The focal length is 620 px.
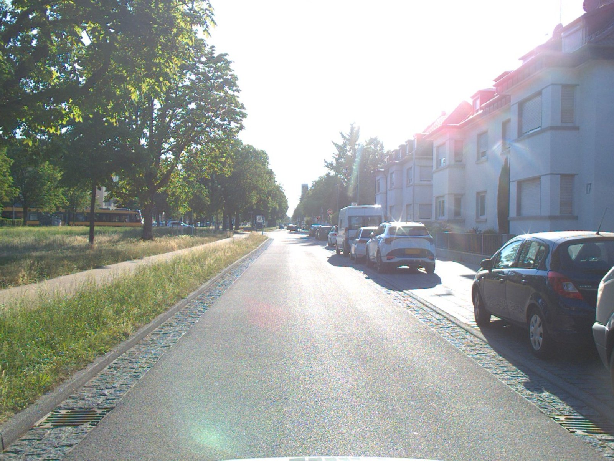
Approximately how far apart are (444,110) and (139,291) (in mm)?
57723

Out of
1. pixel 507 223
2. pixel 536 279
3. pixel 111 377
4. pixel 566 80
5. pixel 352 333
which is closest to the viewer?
pixel 111 377

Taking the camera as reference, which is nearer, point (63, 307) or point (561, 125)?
point (63, 307)

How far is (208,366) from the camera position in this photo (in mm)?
6821

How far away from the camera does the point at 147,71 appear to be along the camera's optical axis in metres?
13.0

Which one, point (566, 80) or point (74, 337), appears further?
point (566, 80)

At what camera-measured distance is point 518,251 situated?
8.95 meters

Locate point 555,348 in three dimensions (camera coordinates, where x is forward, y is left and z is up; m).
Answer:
(7.46, -2.99, -1.35)

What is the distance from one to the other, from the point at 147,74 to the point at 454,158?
26.6 meters

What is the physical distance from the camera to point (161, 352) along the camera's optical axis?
7.58m

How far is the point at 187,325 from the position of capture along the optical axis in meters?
9.60

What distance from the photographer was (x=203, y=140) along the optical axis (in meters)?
32.8

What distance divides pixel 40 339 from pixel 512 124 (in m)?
23.0

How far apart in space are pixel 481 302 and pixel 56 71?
1261cm

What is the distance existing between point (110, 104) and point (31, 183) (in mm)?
67135

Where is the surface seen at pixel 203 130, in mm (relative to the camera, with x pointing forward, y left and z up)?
(32029, 5327, 4942)

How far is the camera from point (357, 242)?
25.8 m

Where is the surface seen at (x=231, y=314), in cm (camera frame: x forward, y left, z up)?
(1064, 129, -137)

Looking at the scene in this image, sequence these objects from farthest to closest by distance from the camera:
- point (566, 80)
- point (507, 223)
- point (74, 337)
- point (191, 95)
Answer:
point (191, 95), point (507, 223), point (566, 80), point (74, 337)

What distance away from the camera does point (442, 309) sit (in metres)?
12.0

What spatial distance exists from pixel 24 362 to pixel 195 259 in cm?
1378

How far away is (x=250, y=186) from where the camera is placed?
73487mm

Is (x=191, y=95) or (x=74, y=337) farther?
(x=191, y=95)
